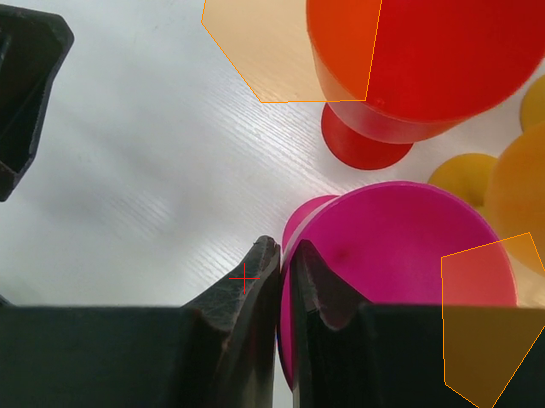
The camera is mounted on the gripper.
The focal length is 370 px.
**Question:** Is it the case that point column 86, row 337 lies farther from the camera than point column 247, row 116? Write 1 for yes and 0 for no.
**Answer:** 0

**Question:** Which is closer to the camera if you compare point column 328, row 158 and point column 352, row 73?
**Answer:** point column 352, row 73

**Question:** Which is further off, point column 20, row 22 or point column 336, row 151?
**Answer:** point column 336, row 151

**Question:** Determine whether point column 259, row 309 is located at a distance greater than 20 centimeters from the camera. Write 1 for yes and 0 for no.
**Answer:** 0

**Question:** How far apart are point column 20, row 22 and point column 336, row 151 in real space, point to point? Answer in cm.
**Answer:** 20.7

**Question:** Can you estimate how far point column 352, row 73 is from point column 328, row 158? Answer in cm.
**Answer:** 15.7

